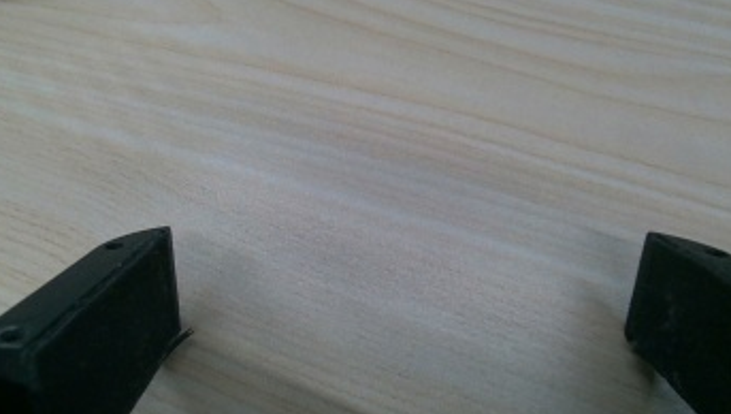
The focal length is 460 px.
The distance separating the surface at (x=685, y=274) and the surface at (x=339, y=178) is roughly 9.6cm.
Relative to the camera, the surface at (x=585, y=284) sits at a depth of 13.2cm.
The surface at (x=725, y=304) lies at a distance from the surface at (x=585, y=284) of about 6.0cm.
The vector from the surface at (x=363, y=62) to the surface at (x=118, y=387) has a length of 13.2cm.
